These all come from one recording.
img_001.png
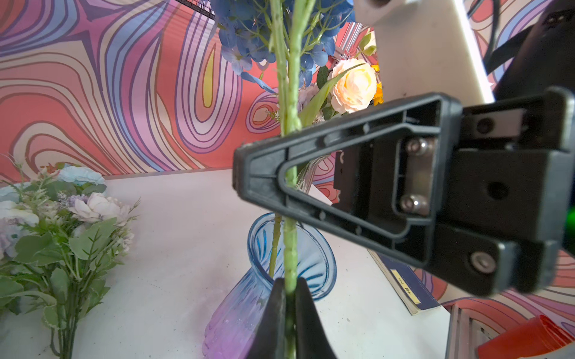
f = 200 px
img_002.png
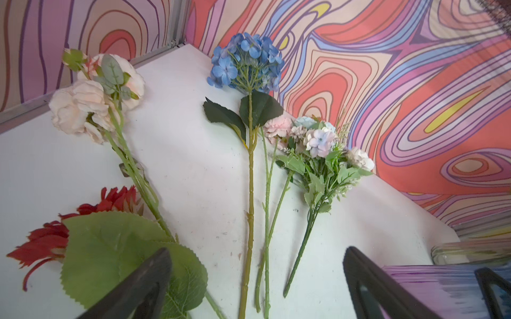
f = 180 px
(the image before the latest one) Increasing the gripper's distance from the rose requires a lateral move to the right.
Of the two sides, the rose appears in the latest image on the left.
